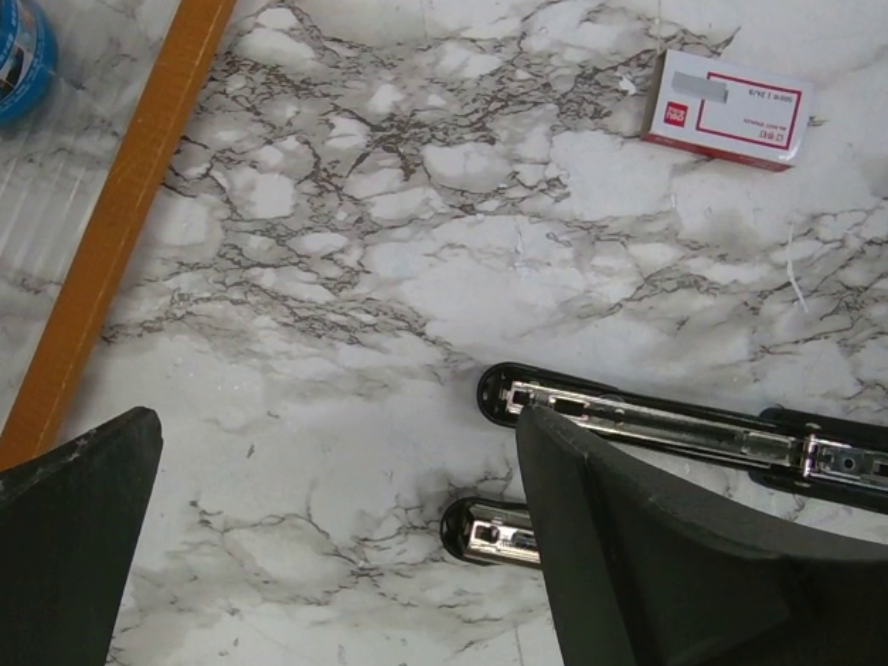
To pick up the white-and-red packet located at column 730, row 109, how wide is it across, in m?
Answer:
~0.041 meters.
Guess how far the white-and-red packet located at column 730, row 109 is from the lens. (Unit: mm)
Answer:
~271 millimeters.
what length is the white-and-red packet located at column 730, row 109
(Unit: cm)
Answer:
~7.1 centimeters.
